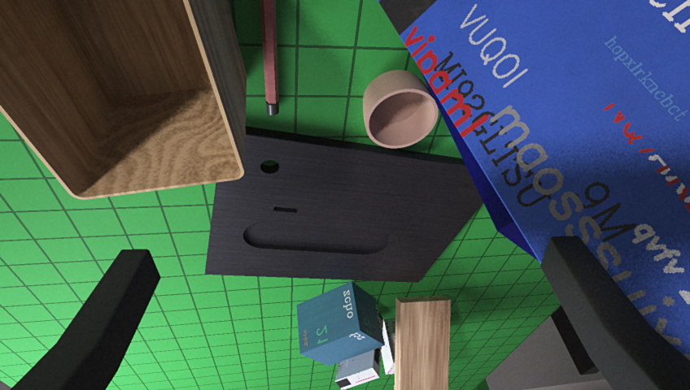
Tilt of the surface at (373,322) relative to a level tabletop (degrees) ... 90
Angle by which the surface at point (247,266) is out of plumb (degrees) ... 90
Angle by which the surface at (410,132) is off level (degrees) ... 86
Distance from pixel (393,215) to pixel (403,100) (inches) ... 4
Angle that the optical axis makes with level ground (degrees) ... 41
